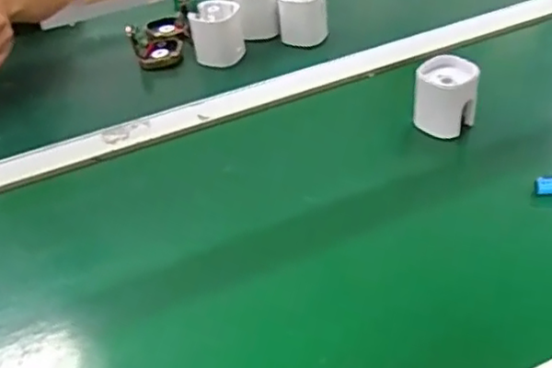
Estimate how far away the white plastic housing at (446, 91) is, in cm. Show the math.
Opposite edges: (446, 54), (446, 139)
Actual size ≈ 8.8 cm
Size in pixels = 139 − 54 = 85 px
Focal length ≈ 630 px
Depth = focal length × actual size ÷ size in pixels = 630 × 8.8 ÷ 85 = 65.2 cm
